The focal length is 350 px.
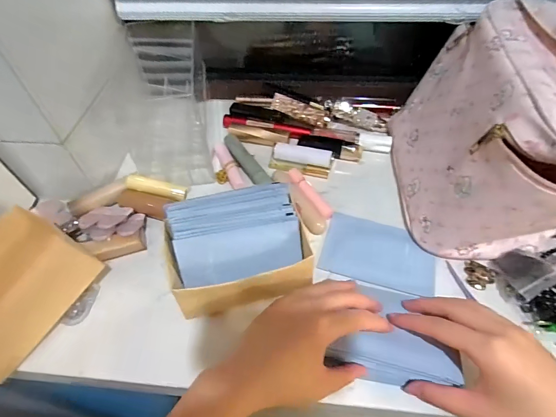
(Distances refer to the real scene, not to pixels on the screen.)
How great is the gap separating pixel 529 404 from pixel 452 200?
0.167 meters

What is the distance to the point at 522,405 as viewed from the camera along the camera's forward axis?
0.231 meters

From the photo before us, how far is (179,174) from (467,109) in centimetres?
34.5

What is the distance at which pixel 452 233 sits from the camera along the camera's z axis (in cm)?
32.8

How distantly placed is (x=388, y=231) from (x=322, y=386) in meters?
0.194

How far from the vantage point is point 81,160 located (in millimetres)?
398

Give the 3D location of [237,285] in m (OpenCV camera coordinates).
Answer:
(-0.036, 0.069, 0.307)

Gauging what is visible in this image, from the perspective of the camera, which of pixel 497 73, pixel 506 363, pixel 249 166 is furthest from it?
pixel 249 166

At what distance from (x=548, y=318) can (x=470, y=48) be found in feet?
0.885

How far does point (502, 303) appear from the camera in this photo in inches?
13.37

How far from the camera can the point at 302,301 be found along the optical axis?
284mm

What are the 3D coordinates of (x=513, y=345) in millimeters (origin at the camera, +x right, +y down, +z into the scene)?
(167, 98, 246)

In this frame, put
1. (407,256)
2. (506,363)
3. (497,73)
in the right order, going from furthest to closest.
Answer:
1. (407,256)
2. (497,73)
3. (506,363)

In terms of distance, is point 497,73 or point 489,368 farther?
point 497,73

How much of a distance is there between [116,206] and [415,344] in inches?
13.83

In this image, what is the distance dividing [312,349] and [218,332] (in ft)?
0.377

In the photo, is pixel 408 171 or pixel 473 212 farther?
pixel 408 171

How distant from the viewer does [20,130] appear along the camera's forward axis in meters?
0.410

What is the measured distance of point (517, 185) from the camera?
10.39 inches

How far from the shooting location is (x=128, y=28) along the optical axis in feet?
1.512

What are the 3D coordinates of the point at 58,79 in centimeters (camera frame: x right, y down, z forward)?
(-22.4, -13.1, 35.3)

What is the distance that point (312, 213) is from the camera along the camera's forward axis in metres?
0.403

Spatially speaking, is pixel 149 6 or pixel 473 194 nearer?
pixel 473 194
